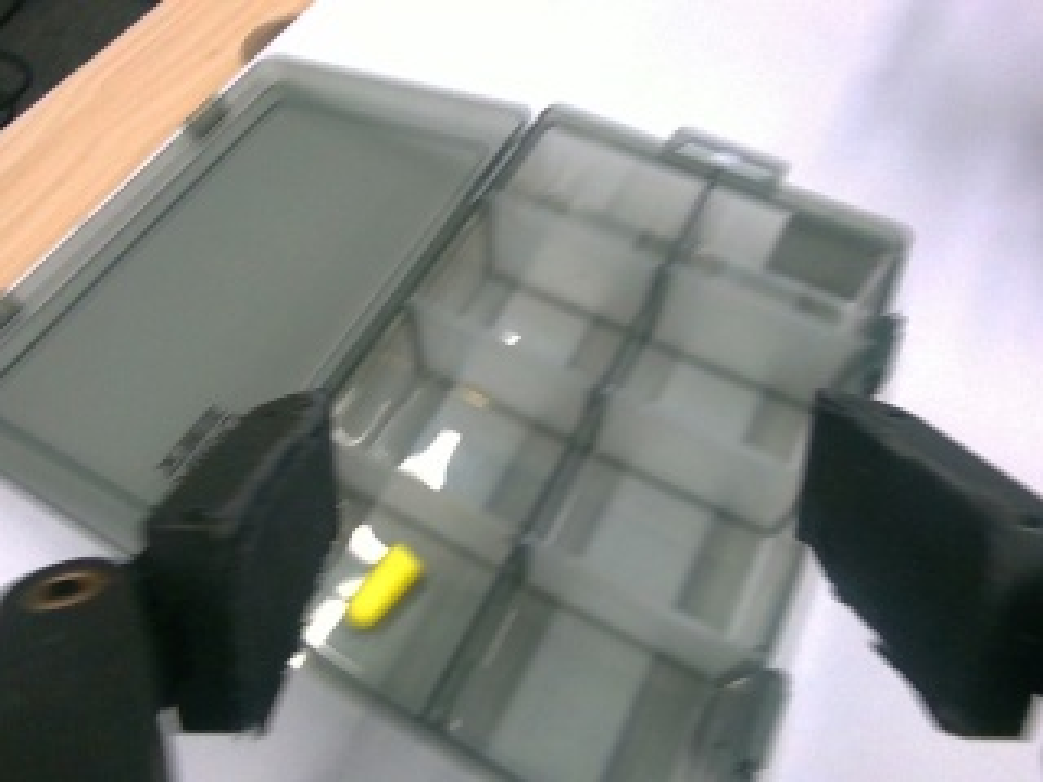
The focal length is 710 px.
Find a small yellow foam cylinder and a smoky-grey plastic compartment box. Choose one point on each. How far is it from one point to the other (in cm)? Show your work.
Small yellow foam cylinder: pixel (396, 575), depth ≈ 20.1 cm
Smoky-grey plastic compartment box: pixel (572, 304), depth ≈ 25.6 cm
Difference in the image plane ≈ 10.0 cm
Depth difference = 25.6 - 20.1 = 5.5 cm
Distance = √(difference in the image plane² + depth difference²) = √(10.0² + 5.5²) = 11.4 cm
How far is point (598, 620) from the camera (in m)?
0.202
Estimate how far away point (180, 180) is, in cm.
28.5
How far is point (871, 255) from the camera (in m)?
0.230
